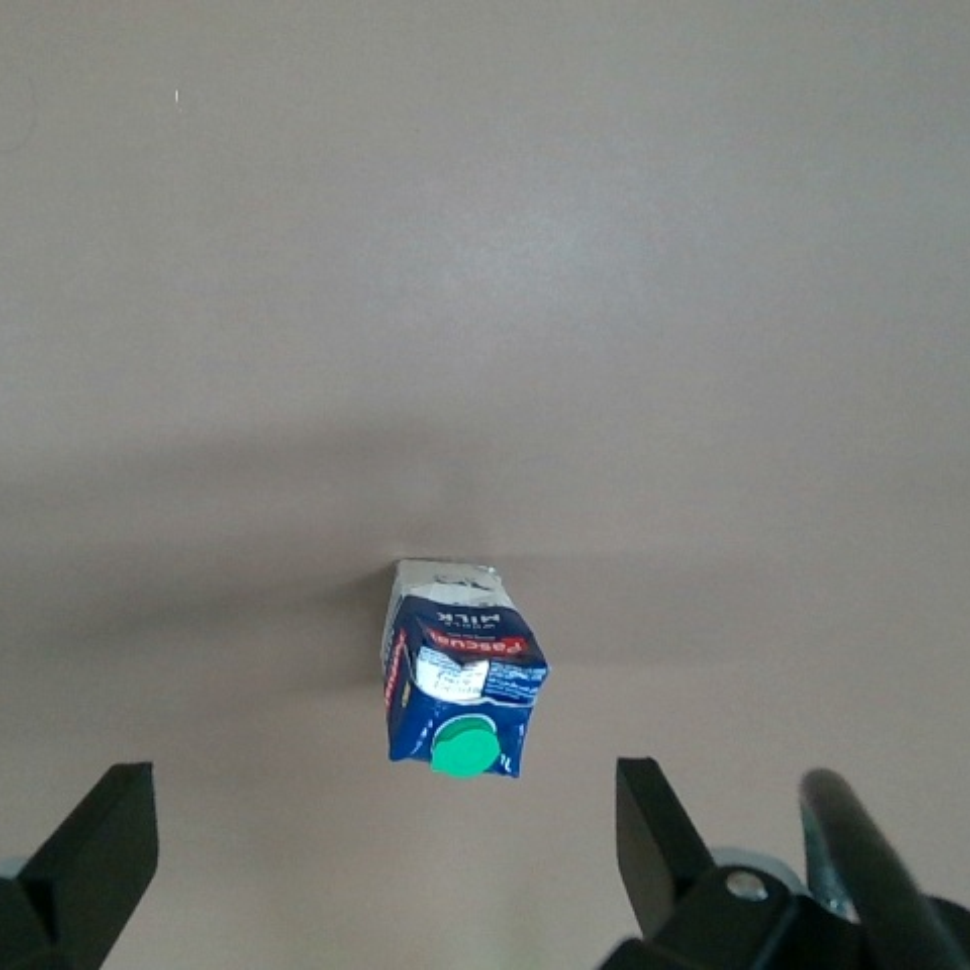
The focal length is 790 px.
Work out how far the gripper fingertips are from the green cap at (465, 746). 226 millimeters
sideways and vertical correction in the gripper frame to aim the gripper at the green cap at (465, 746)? right 27 millimeters, then down 90 millimeters
